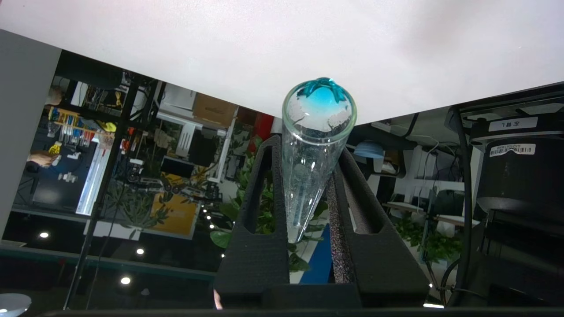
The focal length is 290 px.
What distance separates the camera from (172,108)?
255.9 cm

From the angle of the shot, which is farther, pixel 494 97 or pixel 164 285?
pixel 164 285

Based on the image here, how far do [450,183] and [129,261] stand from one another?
155.20 inches

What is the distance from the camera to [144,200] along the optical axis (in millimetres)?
3588

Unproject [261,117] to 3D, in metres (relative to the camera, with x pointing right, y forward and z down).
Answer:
(-0.172, 2.760, -0.374)

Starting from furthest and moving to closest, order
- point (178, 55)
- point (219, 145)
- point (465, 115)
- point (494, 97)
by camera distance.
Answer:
point (219, 145) → point (178, 55) → point (465, 115) → point (494, 97)

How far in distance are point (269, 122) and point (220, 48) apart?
7.787ft

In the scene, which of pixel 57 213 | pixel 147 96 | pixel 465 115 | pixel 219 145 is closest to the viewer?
pixel 465 115

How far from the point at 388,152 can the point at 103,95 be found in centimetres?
237.6

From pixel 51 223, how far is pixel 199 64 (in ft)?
14.132

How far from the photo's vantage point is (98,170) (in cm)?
253.3

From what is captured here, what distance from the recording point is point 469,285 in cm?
29.1

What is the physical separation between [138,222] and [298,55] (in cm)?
392.3

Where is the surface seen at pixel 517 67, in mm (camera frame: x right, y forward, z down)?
(157, 186, -59)

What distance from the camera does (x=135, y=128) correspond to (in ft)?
6.240

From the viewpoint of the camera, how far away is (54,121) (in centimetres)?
184.8

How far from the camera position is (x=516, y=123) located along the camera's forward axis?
0.259 meters

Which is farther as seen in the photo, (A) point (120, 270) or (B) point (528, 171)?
(A) point (120, 270)

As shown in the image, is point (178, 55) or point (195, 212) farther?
point (195, 212)

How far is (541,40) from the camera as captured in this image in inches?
6.22

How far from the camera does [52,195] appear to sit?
3.453 meters

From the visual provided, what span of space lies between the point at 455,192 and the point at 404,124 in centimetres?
134.3

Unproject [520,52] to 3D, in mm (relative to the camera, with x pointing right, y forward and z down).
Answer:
(147, 172, -64)
